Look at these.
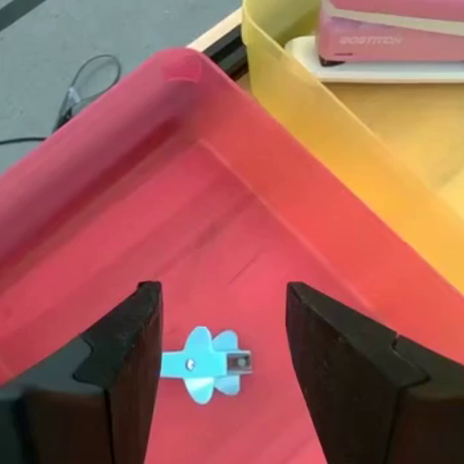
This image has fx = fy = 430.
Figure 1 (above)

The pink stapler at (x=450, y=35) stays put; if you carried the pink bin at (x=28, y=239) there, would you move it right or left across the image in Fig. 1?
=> right
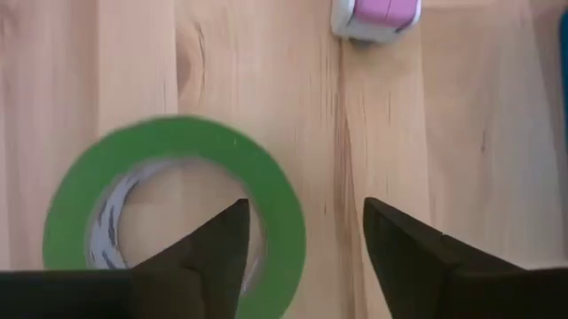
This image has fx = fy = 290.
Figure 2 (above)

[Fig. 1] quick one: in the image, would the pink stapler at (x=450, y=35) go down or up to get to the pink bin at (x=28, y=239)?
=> down
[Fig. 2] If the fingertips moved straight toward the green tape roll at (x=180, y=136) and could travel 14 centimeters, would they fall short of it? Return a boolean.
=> false
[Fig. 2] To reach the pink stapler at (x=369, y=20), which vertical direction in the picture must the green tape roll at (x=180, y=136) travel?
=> up
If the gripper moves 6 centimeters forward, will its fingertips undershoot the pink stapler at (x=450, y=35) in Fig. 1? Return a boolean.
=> true
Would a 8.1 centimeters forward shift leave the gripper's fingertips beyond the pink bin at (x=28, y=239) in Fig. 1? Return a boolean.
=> false
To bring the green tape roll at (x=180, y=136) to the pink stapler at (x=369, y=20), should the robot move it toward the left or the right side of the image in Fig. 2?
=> right
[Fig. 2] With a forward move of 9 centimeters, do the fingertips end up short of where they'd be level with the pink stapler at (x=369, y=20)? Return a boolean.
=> false
